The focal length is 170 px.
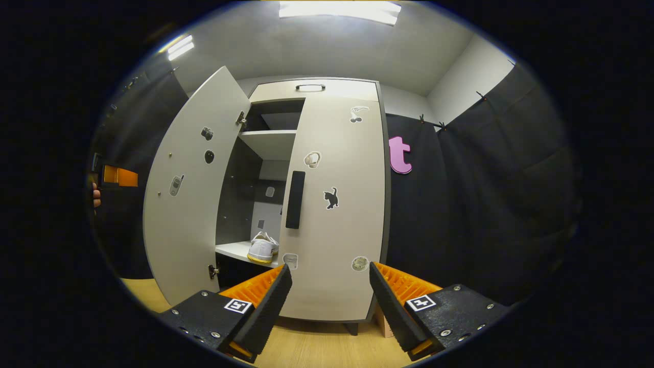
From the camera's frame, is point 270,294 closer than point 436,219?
Yes

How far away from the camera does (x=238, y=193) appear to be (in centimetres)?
57.8

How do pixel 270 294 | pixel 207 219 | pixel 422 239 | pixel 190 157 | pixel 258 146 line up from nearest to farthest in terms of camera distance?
pixel 270 294, pixel 190 157, pixel 207 219, pixel 258 146, pixel 422 239

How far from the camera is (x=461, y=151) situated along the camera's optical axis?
74.9cm

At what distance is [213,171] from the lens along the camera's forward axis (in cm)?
39.2

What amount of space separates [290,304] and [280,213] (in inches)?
18.23

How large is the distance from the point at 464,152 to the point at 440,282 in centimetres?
91.4

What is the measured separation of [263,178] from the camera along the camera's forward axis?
74.3 centimetres

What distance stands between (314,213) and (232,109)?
462mm

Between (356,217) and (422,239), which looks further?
(422,239)

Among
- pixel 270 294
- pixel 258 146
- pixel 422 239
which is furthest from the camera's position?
pixel 422 239

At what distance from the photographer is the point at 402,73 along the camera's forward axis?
1357 mm

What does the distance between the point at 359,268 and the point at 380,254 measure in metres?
0.06

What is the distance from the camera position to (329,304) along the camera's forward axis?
31.8 centimetres

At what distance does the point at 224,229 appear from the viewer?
48.2 cm

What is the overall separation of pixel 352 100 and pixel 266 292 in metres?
0.60

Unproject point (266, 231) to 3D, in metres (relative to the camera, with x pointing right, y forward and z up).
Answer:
(-0.282, 0.690, -0.229)

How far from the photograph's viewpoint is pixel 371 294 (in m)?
0.33

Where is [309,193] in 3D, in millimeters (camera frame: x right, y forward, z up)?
(-43, 394, -15)

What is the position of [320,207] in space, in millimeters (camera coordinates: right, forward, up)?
(-17, 385, -53)

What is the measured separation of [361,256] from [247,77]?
247.5cm

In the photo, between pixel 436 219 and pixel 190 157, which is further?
pixel 436 219

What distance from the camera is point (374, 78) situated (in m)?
1.57
